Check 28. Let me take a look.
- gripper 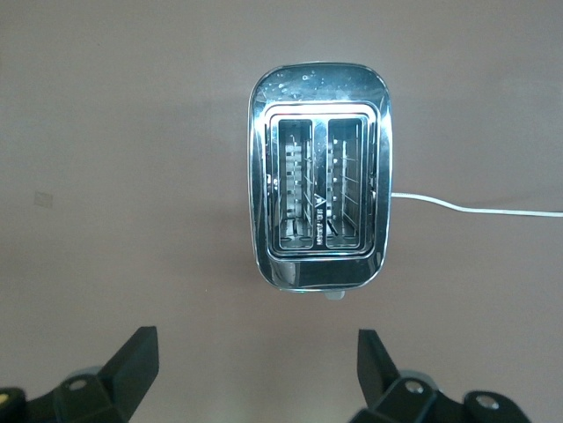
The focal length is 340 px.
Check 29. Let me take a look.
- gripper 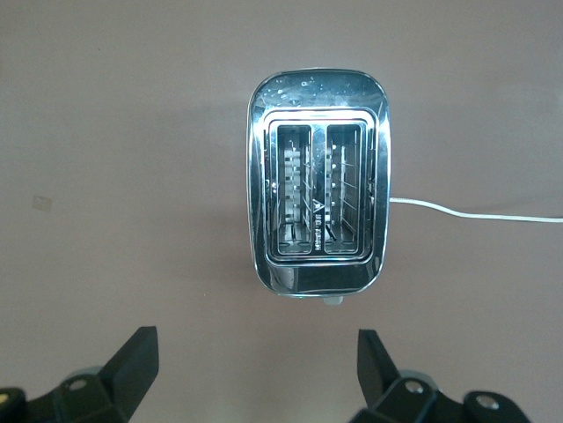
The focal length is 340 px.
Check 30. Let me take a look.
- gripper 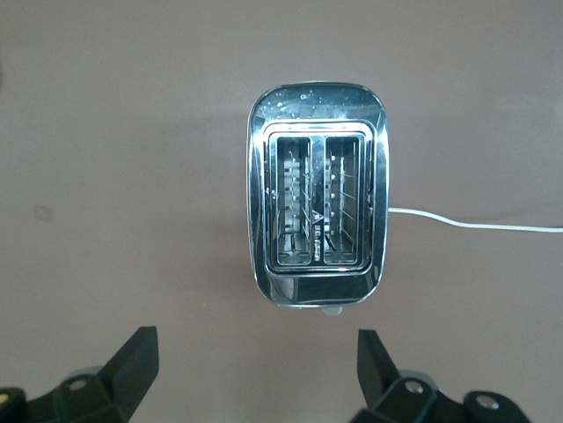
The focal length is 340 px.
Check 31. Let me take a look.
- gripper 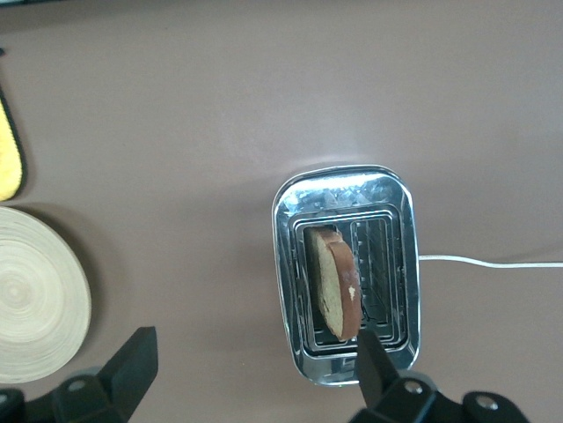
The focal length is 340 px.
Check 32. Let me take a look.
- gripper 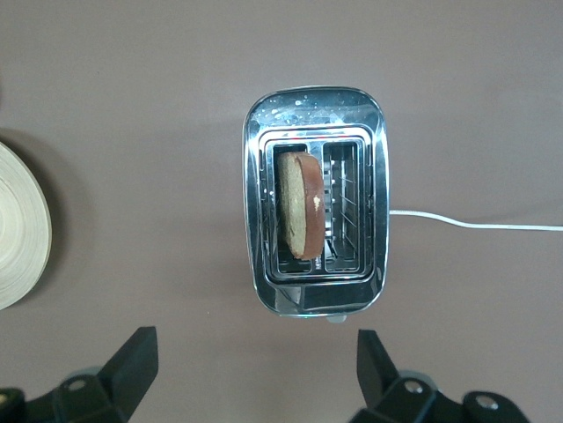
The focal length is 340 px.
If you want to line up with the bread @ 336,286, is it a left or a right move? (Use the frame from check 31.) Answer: Right, I think.
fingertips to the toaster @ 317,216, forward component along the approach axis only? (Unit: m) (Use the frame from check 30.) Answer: Looks like 0.219 metres.
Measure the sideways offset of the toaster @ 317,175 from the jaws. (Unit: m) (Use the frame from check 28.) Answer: It's 0.049 metres to the right.
